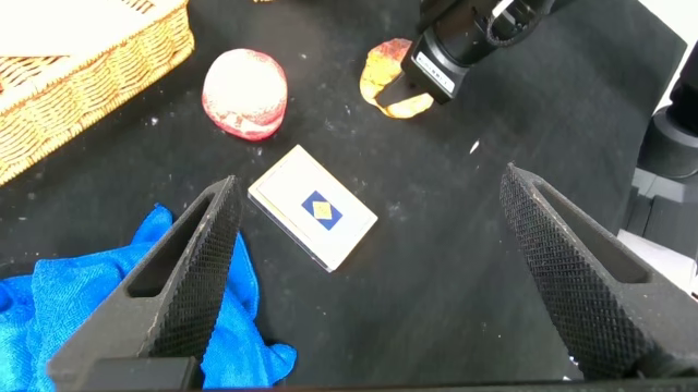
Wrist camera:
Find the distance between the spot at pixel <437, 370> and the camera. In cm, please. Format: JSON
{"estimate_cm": 29.6}

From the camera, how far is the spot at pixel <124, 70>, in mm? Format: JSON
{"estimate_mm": 272}

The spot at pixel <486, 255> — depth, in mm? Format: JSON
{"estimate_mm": 348}

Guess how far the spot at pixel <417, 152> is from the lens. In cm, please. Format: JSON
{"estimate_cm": 36.6}

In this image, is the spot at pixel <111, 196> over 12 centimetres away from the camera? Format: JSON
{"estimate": true}

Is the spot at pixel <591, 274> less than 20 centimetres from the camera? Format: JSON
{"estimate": true}

